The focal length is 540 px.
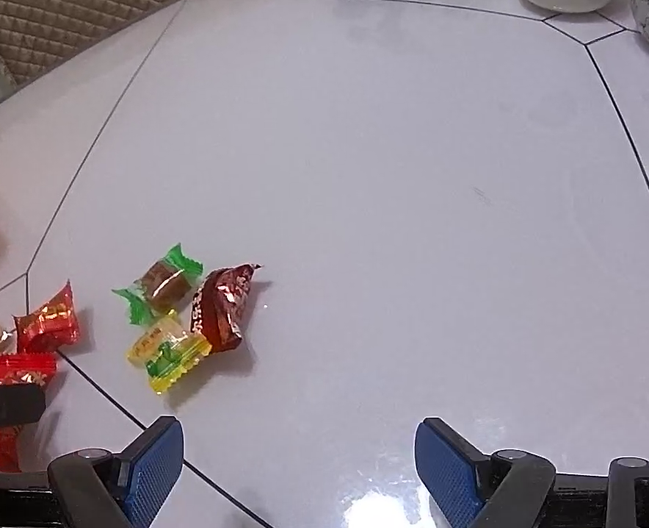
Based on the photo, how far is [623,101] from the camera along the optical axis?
0.923 feet

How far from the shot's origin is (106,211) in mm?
338

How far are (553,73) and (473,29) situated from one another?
0.265 ft

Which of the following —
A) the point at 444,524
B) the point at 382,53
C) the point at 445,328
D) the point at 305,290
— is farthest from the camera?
the point at 382,53

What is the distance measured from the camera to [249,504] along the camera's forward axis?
0.20m

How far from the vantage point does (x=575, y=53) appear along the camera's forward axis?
0.32 m

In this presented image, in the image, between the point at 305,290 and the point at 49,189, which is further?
the point at 49,189

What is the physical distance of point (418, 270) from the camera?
0.24 m

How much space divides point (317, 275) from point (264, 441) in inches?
3.28

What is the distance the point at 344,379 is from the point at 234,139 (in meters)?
0.19

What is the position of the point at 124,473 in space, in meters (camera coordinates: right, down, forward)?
(-0.037, 0.039, 0.093)

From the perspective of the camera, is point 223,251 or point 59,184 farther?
point 59,184

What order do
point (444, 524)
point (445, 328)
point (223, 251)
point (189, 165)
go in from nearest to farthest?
1. point (444, 524)
2. point (445, 328)
3. point (223, 251)
4. point (189, 165)

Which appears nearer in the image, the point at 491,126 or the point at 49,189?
the point at 491,126

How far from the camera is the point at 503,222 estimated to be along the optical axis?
0.25 m

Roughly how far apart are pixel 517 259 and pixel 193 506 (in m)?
0.17

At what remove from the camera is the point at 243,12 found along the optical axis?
48.3 centimetres

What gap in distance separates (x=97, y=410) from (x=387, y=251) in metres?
0.16

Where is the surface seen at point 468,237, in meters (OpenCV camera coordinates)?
(0.067, -0.013, 0.250)

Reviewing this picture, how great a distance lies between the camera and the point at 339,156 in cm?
30.9

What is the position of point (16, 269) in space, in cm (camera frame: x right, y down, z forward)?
(-20.8, 0.1, 33.0)

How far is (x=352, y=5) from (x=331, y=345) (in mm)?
325

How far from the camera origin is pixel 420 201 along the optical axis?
0.888ft
